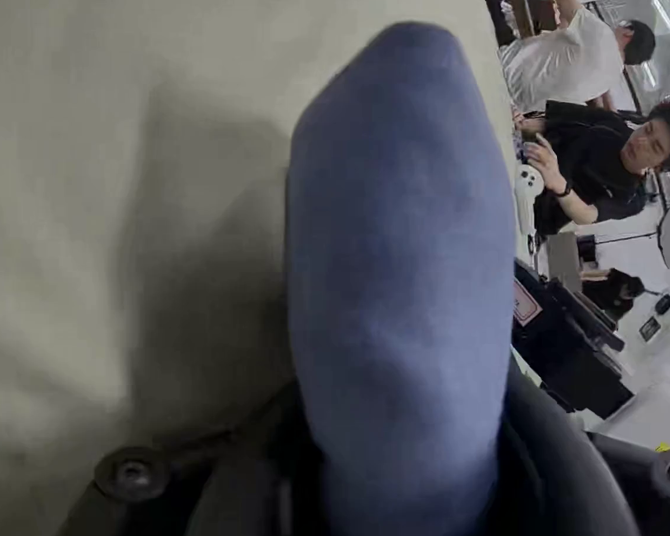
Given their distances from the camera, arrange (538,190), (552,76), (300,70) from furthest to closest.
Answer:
1. (552,76)
2. (538,190)
3. (300,70)

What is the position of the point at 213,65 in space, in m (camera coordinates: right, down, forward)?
(-0.035, -0.051, 0.075)

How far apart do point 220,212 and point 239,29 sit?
5.5cm

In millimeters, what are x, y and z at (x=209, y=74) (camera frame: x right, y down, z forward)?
(-35, -48, 75)

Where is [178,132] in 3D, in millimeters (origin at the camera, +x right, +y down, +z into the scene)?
(-38, -29, 70)

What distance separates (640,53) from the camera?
80.5 cm

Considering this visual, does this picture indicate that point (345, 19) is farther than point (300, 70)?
Yes

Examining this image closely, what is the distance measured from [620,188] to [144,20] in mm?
1287

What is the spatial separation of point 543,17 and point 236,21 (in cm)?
210.9

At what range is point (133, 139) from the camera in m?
0.061

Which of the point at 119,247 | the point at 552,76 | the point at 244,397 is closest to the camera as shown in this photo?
the point at 119,247

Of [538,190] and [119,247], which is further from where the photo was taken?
[538,190]

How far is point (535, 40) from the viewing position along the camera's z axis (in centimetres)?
97.9

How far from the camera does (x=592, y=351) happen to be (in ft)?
0.482

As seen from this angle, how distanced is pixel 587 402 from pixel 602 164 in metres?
1.120

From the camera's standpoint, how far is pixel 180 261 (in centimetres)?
7.1

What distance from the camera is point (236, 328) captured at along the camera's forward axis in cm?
8.3

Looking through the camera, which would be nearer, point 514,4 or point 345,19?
point 345,19

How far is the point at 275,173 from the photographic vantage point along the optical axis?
0.309ft

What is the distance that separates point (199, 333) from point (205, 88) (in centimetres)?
5.9

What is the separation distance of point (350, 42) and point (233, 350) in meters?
0.135

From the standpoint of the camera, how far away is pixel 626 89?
16.159ft

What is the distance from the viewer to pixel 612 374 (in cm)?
14.0
